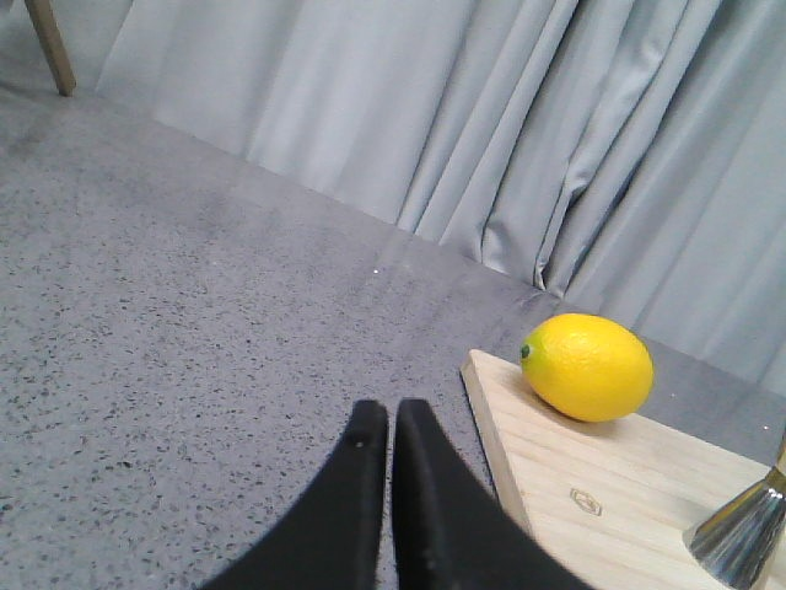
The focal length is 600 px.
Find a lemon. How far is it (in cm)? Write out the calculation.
Position in the image: (586, 366)
Endpoints: (527, 337), (648, 397)
Apparent size = sqrt((648 - 527)^2 + (397 - 337)^2) = 135 px
Real size: about 8.2 cm
Depth = focal length * real size / apparent size = 600 * 8.2 / 135 = 36.4 cm
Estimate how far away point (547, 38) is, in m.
0.657
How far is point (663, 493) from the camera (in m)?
0.350
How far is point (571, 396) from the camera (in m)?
0.362
